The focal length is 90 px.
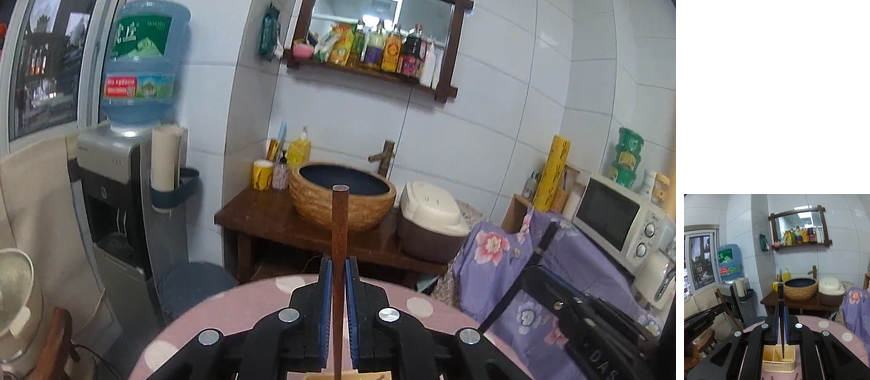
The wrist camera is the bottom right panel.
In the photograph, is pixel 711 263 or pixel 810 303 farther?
pixel 711 263

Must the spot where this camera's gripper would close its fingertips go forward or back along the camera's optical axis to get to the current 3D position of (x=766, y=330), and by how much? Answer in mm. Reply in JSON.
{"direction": "back", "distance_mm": 55}

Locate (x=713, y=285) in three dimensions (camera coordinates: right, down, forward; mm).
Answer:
(-789, -20, 881)

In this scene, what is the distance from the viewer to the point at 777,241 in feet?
3.363

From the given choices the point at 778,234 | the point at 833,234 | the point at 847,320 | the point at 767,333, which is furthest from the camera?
the point at 778,234

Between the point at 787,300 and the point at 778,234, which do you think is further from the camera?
the point at 778,234

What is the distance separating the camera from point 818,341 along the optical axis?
0.062m

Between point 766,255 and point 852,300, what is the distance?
1.022 metres

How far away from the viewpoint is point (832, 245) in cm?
79.8

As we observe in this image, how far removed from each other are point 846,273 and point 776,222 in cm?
115.0

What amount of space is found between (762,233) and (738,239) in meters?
0.290

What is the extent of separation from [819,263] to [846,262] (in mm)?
361

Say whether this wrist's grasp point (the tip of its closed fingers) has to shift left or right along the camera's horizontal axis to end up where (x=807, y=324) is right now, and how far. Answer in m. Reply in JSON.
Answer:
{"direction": "right", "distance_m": 0.187}

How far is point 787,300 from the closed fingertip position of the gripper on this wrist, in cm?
73.8

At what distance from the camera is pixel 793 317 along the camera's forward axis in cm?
9.7

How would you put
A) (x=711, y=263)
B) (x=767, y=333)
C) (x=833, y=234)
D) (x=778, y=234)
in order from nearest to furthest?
1. (x=767, y=333)
2. (x=833, y=234)
3. (x=711, y=263)
4. (x=778, y=234)

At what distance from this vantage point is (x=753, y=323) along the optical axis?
0.948 meters

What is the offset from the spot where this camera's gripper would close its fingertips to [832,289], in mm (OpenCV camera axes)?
(401, -17, 424)

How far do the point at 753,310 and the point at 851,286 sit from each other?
118.5cm

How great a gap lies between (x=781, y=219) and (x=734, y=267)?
0.886 meters

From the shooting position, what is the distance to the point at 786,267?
1.156 metres

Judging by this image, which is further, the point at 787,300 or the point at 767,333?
the point at 787,300

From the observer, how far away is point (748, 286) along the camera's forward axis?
1.000 m

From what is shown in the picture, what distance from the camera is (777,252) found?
1.133m

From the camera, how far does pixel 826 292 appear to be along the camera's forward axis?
580 mm

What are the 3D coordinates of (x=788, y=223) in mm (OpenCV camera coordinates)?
(145, -846, 930)

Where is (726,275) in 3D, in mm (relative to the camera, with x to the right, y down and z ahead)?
(-521, -118, 795)
